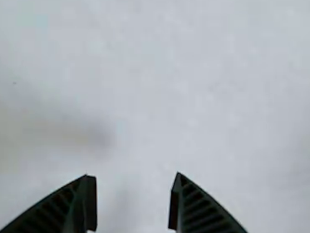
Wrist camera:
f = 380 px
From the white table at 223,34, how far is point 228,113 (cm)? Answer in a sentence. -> As the crow flies, the white table at 223,34 to point 228,113 is 2.9 cm.
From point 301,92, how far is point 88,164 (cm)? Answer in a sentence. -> As the crow flies, point 301,92 to point 88,164 is 8.4 cm.
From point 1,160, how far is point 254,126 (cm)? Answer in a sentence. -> As the crow flies, point 1,160 to point 254,126 is 9.8 cm.
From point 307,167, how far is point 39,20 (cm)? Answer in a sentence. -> As the crow flies, point 307,167 to point 39,20 is 11.6 cm.
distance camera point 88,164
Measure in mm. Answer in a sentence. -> Along the camera's viewing axis, point 88,164 is 147 mm out.
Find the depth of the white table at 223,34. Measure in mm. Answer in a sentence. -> From the lens, the white table at 223,34 is about 135 mm away.
